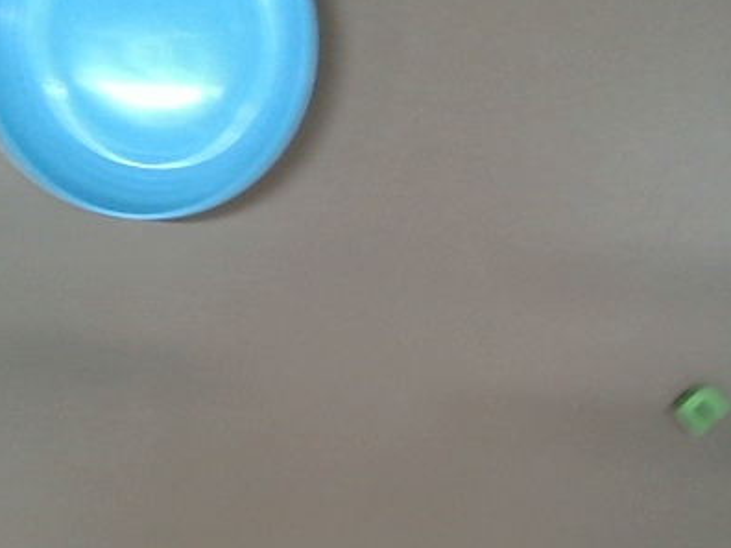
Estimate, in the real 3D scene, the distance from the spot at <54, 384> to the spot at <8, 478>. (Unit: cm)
7.6 cm

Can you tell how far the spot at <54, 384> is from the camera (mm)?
463 mm

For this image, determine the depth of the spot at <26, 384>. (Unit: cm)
46.5 cm

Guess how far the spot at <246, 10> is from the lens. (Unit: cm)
42.3 cm

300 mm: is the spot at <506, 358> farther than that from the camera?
Yes

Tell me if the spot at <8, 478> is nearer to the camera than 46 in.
Yes

